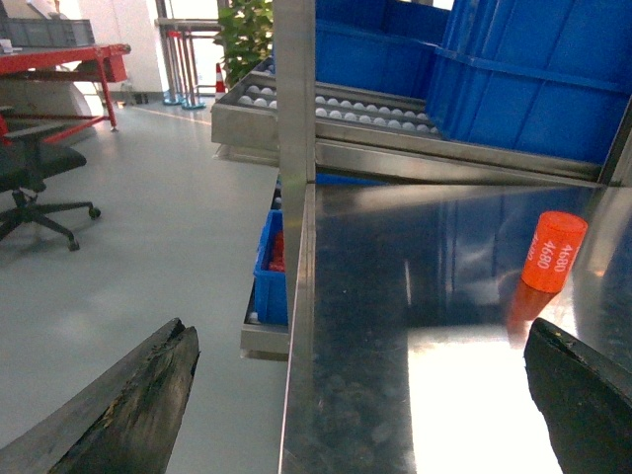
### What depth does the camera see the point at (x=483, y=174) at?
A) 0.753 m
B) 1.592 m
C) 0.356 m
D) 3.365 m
A)

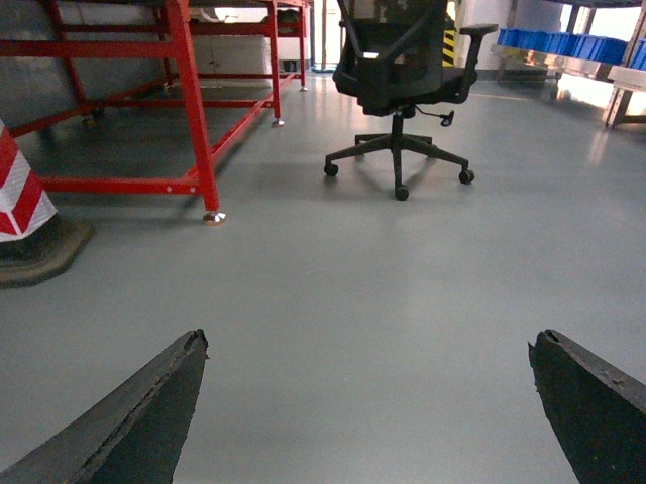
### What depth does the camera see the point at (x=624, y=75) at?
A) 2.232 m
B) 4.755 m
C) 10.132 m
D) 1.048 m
A)

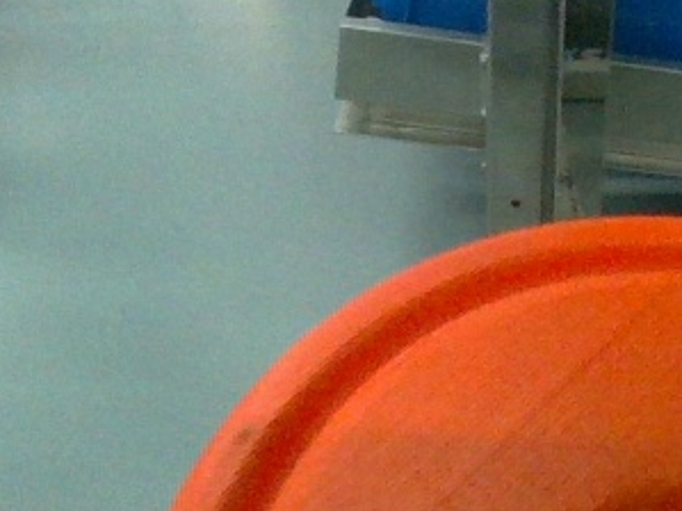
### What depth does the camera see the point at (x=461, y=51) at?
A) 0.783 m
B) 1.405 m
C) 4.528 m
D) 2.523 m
A)

